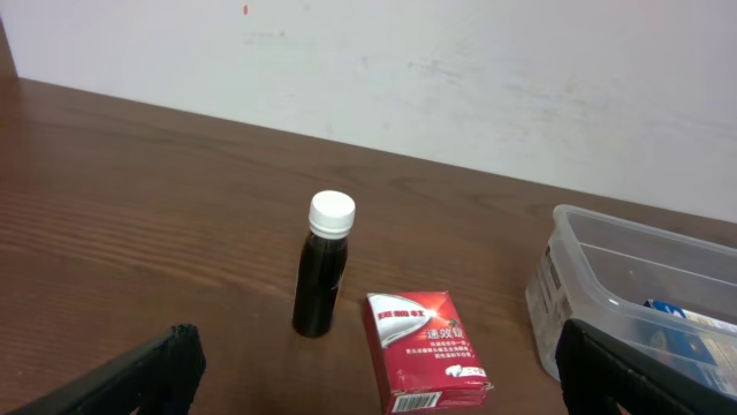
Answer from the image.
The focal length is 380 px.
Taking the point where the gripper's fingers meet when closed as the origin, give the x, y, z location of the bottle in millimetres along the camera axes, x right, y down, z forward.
[-30, 0, 155]
